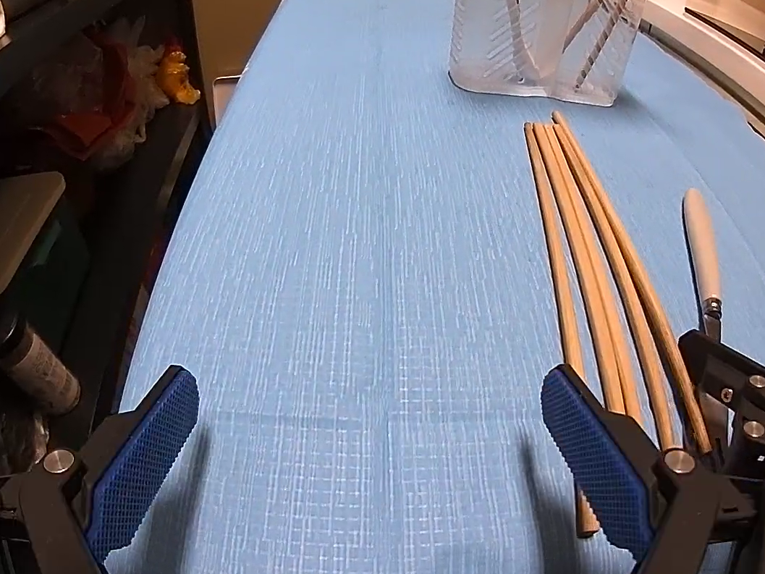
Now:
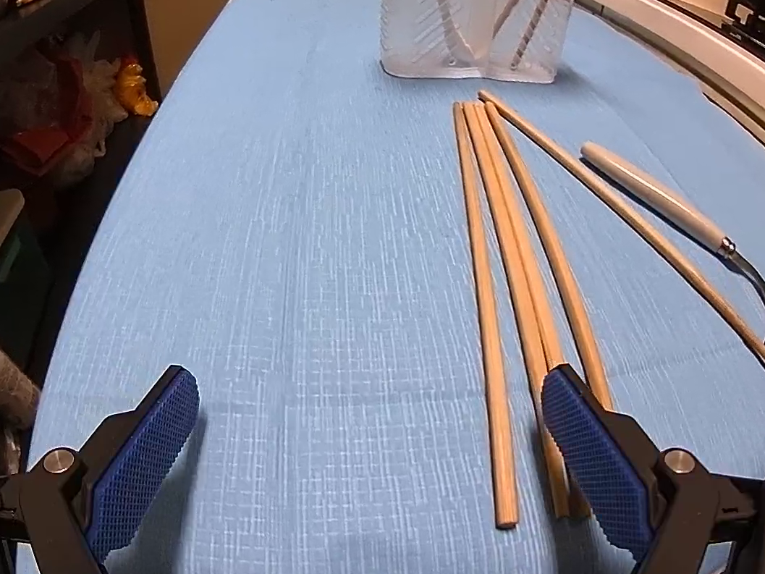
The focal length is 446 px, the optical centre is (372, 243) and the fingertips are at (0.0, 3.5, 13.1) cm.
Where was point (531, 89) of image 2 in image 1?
[593, 112]
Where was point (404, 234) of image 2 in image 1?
[491, 255]
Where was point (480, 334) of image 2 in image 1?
[564, 358]
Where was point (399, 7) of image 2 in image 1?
[474, 21]
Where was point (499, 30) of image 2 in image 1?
[566, 50]
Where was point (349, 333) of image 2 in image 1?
[448, 352]
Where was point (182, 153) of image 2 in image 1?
[258, 153]
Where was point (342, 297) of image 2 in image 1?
[438, 316]
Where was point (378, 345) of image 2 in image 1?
[475, 365]
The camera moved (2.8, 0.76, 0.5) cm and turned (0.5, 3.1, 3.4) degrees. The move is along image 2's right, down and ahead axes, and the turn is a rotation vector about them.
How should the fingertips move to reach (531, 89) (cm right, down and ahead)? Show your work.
In image 1: (593, 112)
Lens distortion: too large to triangulate
Estimated depth ≈ 30.5 cm
Right of the camera ≈ 11.9 cm
Down from the camera ≈ -11.6 cm
Offset = (right, down, depth) - fingertips = (11.9, -11.6, 30.5) - (0.0, 3.5, 13.1) = (11.9, -15.1, 17.4) cm
Between the fingers? no
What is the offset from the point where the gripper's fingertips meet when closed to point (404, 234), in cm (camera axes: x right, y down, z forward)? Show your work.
In image 1: (491, 255)
Lens distortion: small
Without the rotation = (491, 255) rotated by (-0.5, -3.1, -3.4) degrees = (466, 252)
Shift in x = 466 - 404 = 62 px
Pixels from centre = 466 - 372 = 94 px
Depth = (focal length · move right - pixels from centre · move ahead) / shift = (446 · 2.8 - 94 · 0.5) / 62 = (1248.8 - 47) / 62 = 1201.8 / 62 = 19.4 cm
Right of the camera = (x - centre x) · depth / focal length = (404 - 372) · 19.4 / 446 = 1.4 cm
Down from the camera = (y - centre y) · depth / focal length = (234 - 243) · 19.4 / 446 = -0.4 cm
Offset = (right, down, depth) - fingertips = (1.4, -0.4, 19.4) - (0.0, 3.5, 13.1) = (1.4, -3.9, 6.3) cm
Between the fingers? no
